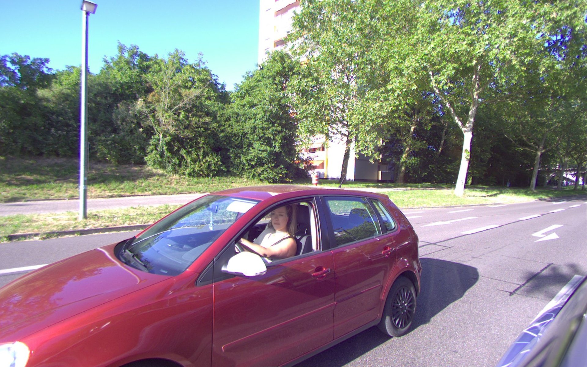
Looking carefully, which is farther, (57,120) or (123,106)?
(123,106)

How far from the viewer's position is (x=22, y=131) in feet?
56.0

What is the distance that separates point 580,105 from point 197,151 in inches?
1442

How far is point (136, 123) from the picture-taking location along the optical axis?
786 inches

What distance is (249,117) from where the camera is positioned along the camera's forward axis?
76.7 ft

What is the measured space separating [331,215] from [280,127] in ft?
62.9

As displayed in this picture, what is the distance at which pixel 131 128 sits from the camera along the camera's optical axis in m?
20.0

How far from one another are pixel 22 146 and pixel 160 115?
749 cm

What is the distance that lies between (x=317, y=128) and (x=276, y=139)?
3.42 m

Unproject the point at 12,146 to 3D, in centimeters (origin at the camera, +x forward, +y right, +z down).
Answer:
(1677, -1533, -180)

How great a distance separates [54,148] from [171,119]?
21.5ft

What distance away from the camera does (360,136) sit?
2180 cm

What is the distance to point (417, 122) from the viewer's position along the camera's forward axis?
40779 millimetres

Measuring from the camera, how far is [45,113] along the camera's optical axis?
59.0ft

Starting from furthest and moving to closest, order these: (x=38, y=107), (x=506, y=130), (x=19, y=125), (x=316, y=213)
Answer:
1. (x=506, y=130)
2. (x=38, y=107)
3. (x=19, y=125)
4. (x=316, y=213)

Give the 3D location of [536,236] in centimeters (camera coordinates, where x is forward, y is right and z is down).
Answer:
(853, 693, 152)

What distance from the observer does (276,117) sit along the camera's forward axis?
23206mm

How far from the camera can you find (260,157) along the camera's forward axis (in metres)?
22.4

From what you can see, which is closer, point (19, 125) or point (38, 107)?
point (19, 125)

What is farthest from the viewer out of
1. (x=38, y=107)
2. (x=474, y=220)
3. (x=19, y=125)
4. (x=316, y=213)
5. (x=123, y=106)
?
(x=123, y=106)

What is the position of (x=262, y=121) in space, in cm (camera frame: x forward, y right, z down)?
(2279, -205, -422)

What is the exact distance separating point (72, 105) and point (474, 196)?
2735 cm

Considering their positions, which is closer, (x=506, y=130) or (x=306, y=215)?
(x=306, y=215)
